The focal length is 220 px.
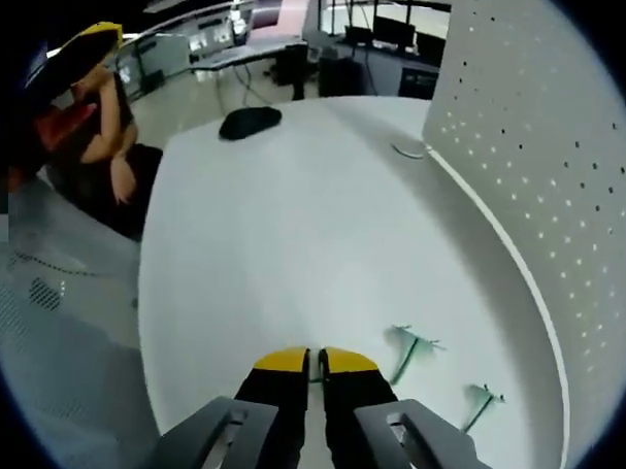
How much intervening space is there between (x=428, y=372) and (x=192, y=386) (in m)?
0.173

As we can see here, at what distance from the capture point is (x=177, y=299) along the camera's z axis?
15.2 centimetres

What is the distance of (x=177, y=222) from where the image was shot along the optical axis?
200 millimetres

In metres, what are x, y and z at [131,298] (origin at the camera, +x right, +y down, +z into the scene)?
(-0.180, 0.060, 0.153)

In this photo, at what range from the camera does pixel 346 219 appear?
0.199 metres

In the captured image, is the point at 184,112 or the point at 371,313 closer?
the point at 371,313

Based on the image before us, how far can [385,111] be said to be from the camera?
1.183ft

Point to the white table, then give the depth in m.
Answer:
(291, 197), 0.216 m

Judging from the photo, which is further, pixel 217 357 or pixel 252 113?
pixel 252 113

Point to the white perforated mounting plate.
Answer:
[559,197]

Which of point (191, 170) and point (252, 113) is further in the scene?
point (252, 113)

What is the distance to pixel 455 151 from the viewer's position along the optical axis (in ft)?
0.745

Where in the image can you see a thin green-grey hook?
(313, 364)

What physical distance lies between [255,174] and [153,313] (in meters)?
0.181

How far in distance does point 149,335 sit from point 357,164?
28.0 centimetres

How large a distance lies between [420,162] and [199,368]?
1.084 ft

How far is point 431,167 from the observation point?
0.834 feet

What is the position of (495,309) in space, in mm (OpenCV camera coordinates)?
(170, 67, 141)

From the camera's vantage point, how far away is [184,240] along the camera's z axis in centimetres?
18.6

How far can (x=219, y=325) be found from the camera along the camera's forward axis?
0.142 metres
